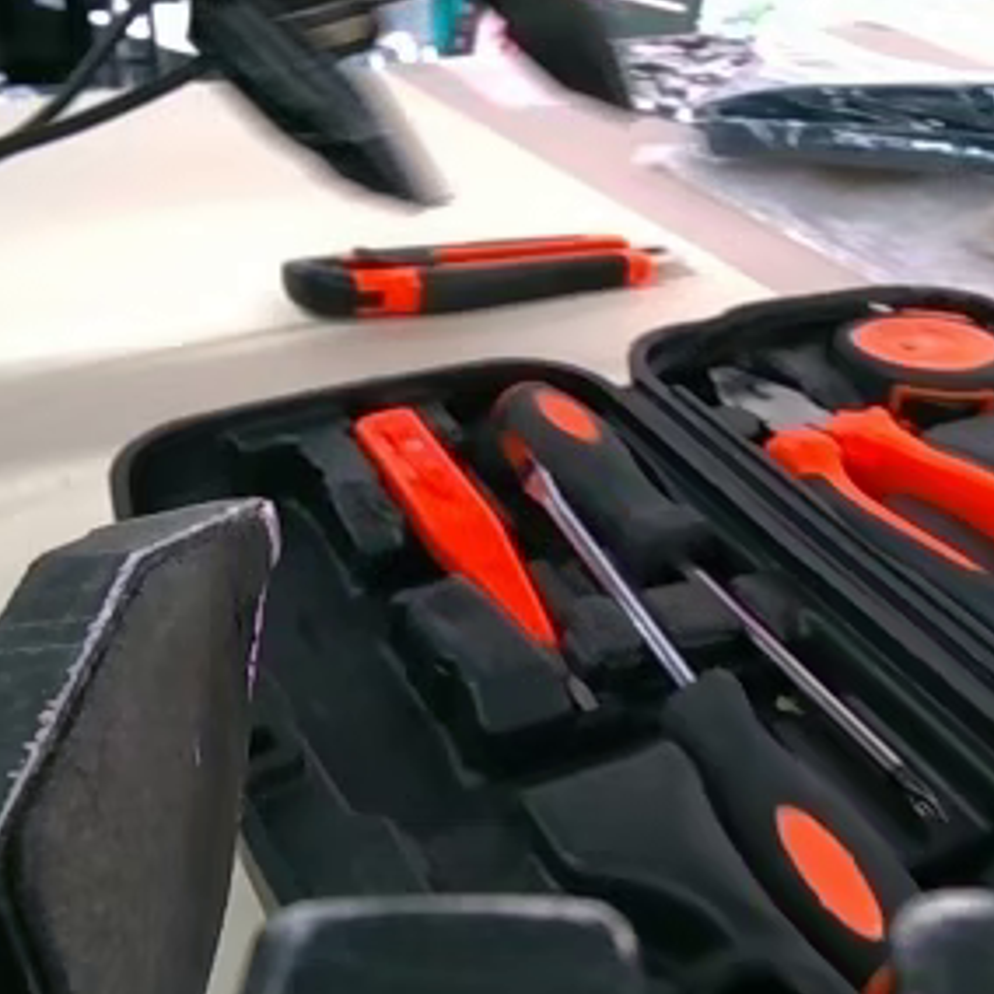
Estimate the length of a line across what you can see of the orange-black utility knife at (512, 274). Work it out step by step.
Physical span ≈ 14.4 cm
Endpoints: (289, 290), (656, 264)
Apparent span = √((656 − 289)² + (290 − 264)²) = 368 px
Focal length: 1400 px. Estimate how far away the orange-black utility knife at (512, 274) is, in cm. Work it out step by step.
Distance from the camera = focal length × physical span / apparent span = 1400 × 14.4 / 368 = 54.8 cm
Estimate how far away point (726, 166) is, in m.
0.687
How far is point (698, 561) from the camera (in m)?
0.339
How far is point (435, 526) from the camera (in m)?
0.337
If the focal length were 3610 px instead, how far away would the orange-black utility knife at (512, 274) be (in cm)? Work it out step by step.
Distance from the camera = focal length × physical span / apparent span = 3610 × 14.4 / 368 = 141.3 cm
